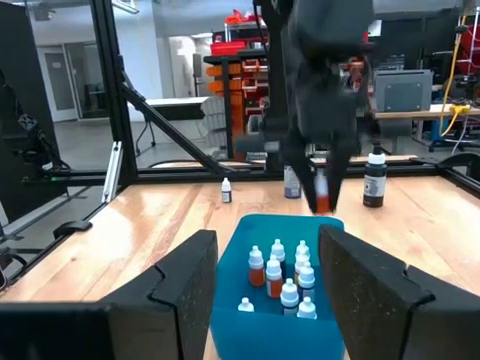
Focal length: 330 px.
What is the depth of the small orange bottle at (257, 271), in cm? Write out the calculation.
Actual size ≈ 4.8 cm
Endpoints: (257, 246), (257, 286)
Size in the image = 286 - 246 = 40 px
Distance from the camera = focal length × actual size / size in the image = 330 × 4.8 / 40 = 39.6 cm
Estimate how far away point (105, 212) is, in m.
0.663
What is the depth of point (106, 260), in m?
0.486
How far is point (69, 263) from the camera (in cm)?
48.3
